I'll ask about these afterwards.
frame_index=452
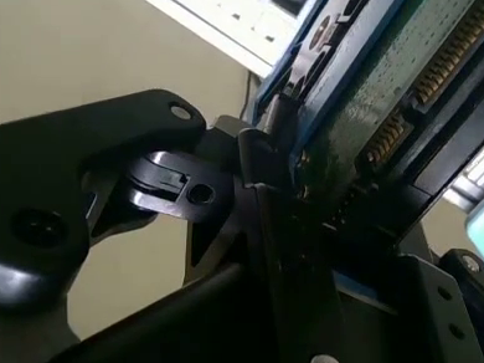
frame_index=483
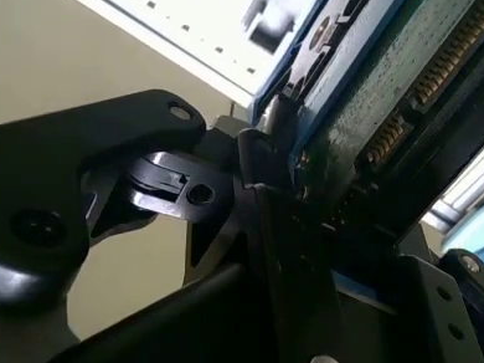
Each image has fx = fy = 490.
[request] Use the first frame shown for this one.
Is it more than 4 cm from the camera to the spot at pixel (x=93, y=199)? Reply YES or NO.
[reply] YES
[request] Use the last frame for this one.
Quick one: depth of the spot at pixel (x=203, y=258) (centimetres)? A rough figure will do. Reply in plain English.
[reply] The distance between the camera and the spot at pixel (x=203, y=258) comes out to 11 cm.
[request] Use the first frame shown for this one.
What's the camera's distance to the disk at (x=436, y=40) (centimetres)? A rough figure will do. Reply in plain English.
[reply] The z-distance from the camera to the disk at (x=436, y=40) is 9 cm.
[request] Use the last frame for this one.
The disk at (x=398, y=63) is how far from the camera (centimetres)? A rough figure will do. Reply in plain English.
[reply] The distance between the camera and the disk at (x=398, y=63) comes out to 10 cm.
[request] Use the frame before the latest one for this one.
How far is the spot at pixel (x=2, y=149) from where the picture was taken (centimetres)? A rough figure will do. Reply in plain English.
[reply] Along the camera's viewing axis, the spot at pixel (x=2, y=149) is 8 cm out.
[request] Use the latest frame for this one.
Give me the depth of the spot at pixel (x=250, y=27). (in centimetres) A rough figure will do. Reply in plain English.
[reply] The z-distance from the camera to the spot at pixel (x=250, y=27) is 50 cm.
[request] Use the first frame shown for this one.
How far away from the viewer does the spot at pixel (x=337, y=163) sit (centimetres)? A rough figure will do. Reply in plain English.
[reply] The spot at pixel (x=337, y=163) sits 11 cm from the camera.
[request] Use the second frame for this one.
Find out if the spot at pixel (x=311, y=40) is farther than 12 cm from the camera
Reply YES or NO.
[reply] YES
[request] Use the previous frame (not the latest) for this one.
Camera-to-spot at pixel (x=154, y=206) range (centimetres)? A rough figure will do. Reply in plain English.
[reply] Seen from the camera, the spot at pixel (x=154, y=206) lies at a depth of 11 cm.
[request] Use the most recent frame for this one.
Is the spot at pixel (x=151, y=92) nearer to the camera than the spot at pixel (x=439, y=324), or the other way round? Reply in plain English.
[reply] Comparing the spot at pixel (x=439, y=324) and the spot at pixel (x=151, y=92), the smaller distance from the camera belongs to the spot at pixel (x=439, y=324).
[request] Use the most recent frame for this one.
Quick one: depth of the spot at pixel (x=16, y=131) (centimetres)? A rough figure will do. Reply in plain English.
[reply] The distance between the camera and the spot at pixel (x=16, y=131) comes out to 9 cm.
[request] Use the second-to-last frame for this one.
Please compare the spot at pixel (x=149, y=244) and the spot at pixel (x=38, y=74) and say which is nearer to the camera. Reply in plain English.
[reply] In the comparison between the spot at pixel (x=149, y=244) and the spot at pixel (x=38, y=74), the closer to the camera is the spot at pixel (x=38, y=74).
